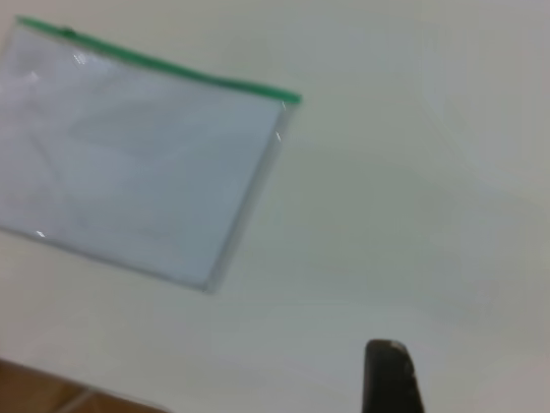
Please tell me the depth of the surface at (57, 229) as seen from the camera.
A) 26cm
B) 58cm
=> B
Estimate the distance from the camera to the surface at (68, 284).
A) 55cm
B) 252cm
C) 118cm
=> A
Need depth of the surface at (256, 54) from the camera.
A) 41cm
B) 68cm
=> B
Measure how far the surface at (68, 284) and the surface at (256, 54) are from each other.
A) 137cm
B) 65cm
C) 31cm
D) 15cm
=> C
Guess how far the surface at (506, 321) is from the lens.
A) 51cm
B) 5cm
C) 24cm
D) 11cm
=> A
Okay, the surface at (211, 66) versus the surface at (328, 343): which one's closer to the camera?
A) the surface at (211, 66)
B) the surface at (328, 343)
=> B
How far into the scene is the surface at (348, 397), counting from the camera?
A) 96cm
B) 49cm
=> B
